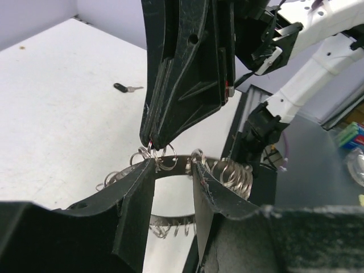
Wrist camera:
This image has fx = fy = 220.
From the lens, the small dark-headed key at column 127, row 88 is about 66.2 cm away.
From the lens, pixel column 130, row 103 is about 63.5 cm away.
From the lens, pixel column 79, row 151 is about 50.5 cm away.
